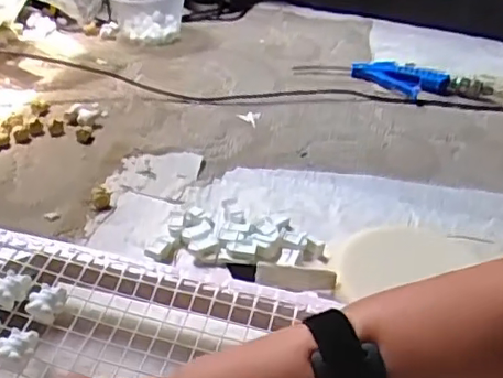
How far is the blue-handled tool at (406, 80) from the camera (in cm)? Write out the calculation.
Edges: (313, 65), (486, 101)
Real span across the line of sight ≈ 26.5 cm
Apparent span = √((486 - 313)² + (101 - 65)²) = 177 px
Focal length ≈ 640 px
Distance = focal length × real span / apparent span = 640 × 26.5 / 177 = 95.8 cm
